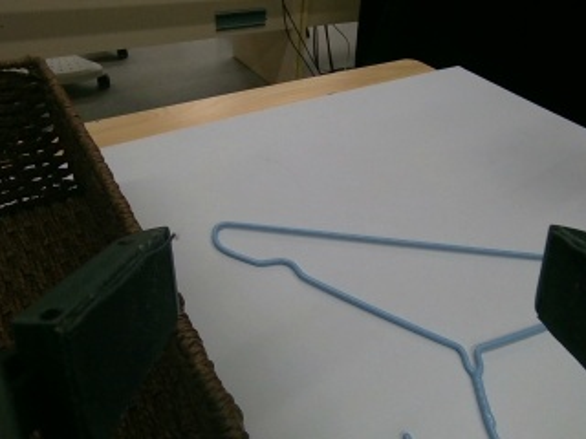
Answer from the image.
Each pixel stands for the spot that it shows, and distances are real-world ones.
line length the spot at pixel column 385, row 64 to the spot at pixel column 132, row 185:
49.4cm
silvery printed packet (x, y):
Silvery printed packet not found
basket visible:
Yes
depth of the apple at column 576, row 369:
Not in the image
